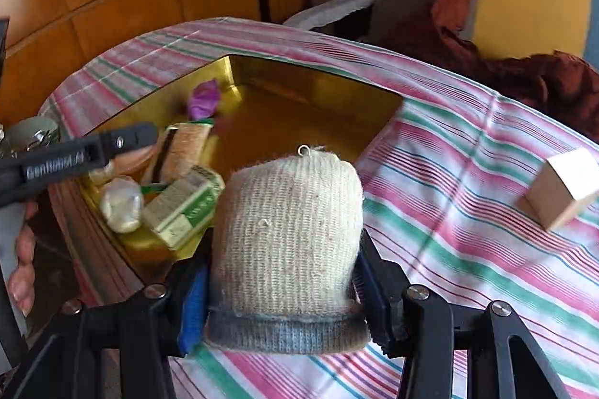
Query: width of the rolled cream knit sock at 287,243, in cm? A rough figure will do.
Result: 5 cm
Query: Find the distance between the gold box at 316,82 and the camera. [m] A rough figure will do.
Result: 0.34 m
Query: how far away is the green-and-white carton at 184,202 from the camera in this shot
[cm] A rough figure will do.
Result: 22 cm
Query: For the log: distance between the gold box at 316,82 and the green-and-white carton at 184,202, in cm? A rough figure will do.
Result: 21 cm
